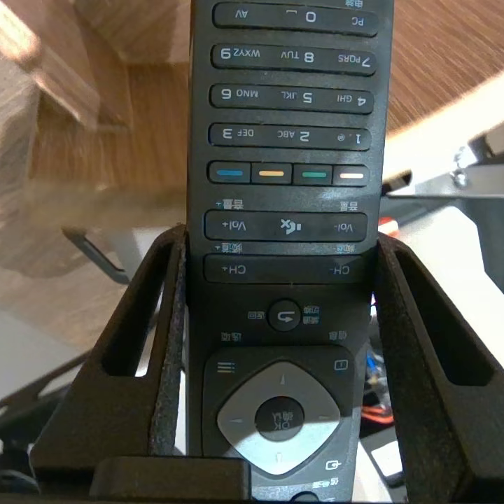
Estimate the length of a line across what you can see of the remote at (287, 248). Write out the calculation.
True span ≈ 4.4 cm
Endpoints: (188, 246), (375, 251)
Apparent span = √((375 - 188)² + (251 - 246)²) = 187 px
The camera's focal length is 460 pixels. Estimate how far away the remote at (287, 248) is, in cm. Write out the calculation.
Distance from the camera = focal length · true span / apparent span = 460 · 4.4 / 187 = 10.8 cm
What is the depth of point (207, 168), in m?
0.10
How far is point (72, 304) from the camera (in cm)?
106.0
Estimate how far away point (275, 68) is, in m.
0.10
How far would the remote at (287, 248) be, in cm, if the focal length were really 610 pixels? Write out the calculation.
Distance from the camera = focal length · true span / apparent span = 610 · 4.4 / 187 = 14.4 cm
